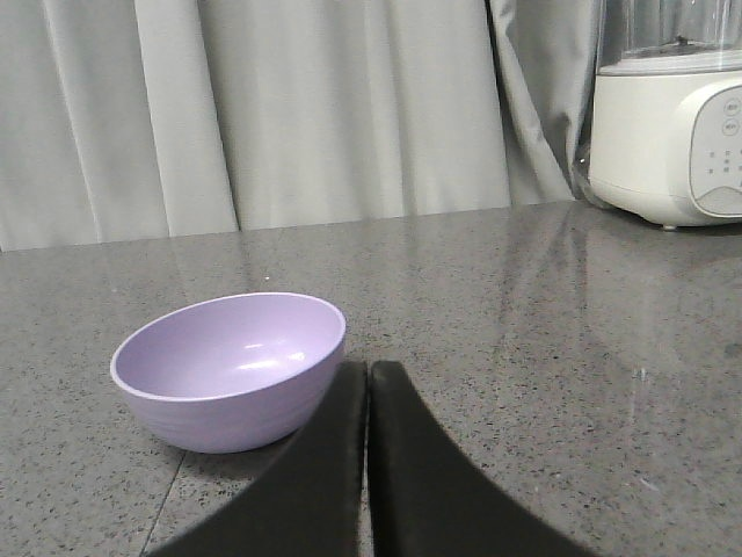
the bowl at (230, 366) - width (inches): 4.5
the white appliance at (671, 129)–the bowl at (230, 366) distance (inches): 19.1
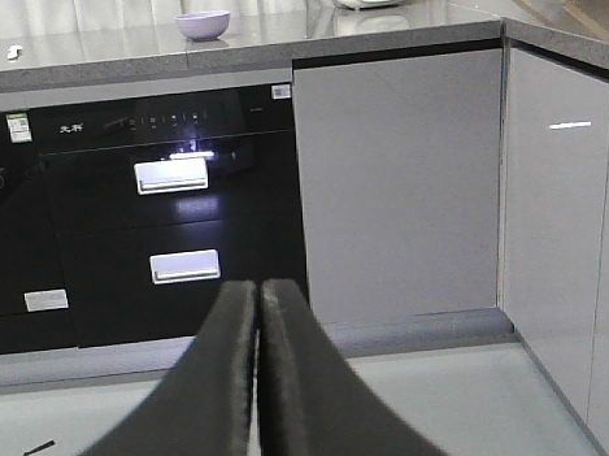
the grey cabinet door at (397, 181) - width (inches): 17.8
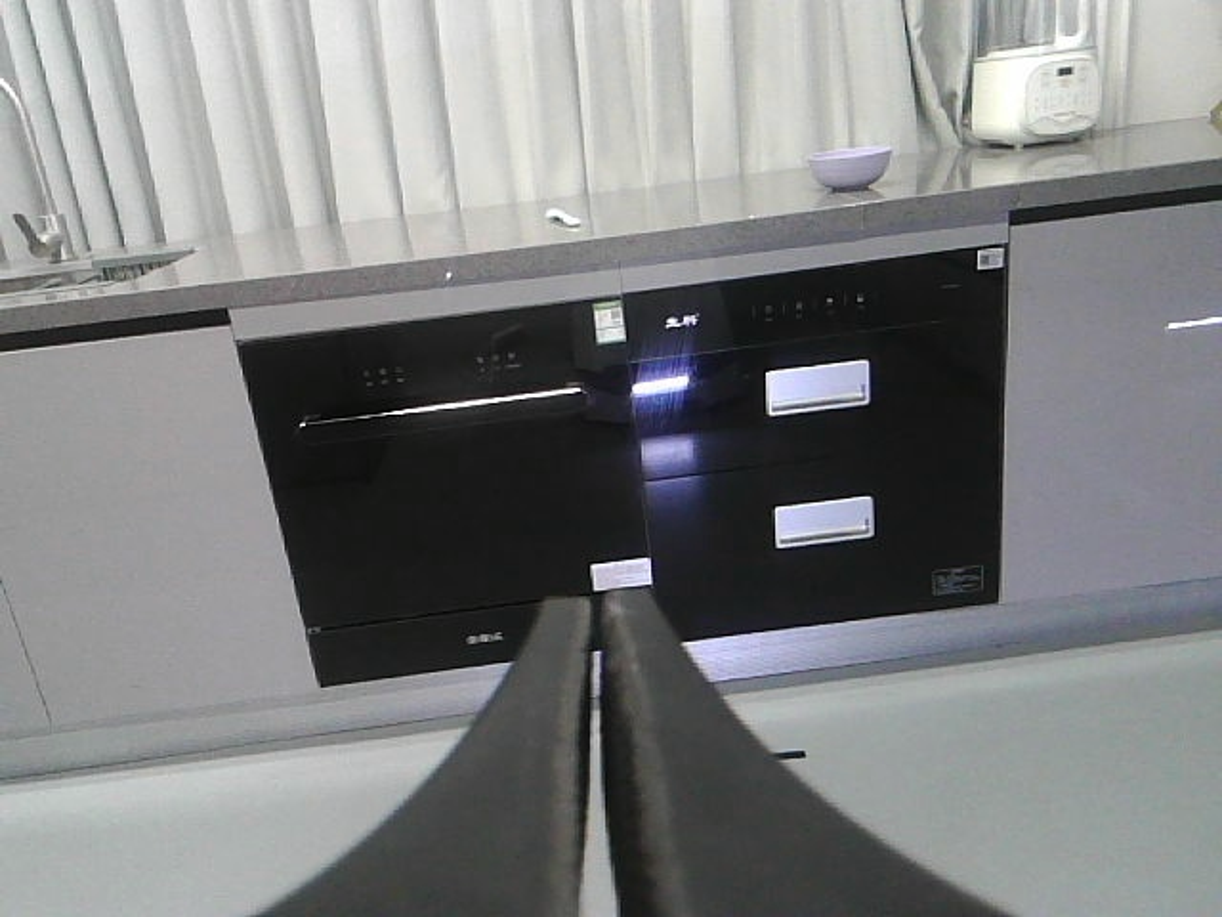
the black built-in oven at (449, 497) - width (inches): 22.7
